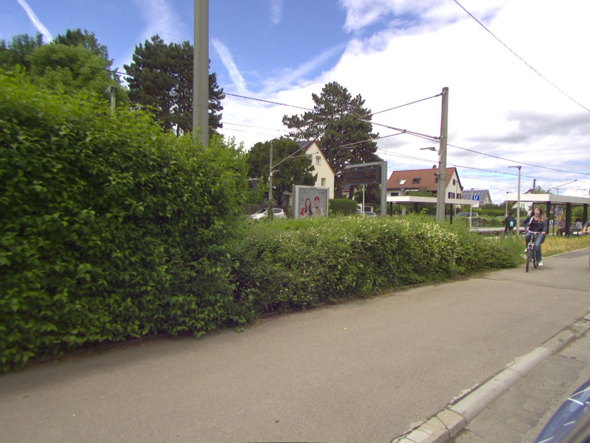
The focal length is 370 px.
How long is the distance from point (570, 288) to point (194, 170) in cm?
807

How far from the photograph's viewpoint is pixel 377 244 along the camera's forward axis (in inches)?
276

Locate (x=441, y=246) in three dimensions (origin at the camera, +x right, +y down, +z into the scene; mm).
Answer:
(3367, 547, 8534)

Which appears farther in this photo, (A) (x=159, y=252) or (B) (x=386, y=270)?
(B) (x=386, y=270)

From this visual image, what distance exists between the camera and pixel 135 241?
3924mm

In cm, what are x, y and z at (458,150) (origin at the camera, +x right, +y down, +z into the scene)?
(679, -283, 1531)

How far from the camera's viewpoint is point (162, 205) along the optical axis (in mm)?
4154

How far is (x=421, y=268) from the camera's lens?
822 centimetres

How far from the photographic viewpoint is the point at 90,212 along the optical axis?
11.4 feet

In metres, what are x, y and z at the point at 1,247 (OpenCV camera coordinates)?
(-2.62, 0.23, 3.20)

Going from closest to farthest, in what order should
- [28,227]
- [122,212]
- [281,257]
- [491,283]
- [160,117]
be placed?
[28,227] < [122,212] < [160,117] < [281,257] < [491,283]

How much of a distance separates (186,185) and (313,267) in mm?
2542

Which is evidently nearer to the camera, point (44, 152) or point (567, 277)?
point (44, 152)

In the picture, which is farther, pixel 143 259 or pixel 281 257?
pixel 281 257

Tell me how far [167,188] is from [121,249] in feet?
2.71

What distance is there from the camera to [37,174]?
10.6ft

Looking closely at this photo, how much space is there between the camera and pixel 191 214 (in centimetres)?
439

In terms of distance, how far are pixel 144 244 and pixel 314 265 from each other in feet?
9.27

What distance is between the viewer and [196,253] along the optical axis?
4595 millimetres

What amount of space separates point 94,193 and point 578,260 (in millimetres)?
14821

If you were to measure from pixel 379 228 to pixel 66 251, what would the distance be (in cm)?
529

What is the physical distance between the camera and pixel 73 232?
351 centimetres

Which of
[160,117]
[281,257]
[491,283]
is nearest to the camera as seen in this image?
[160,117]
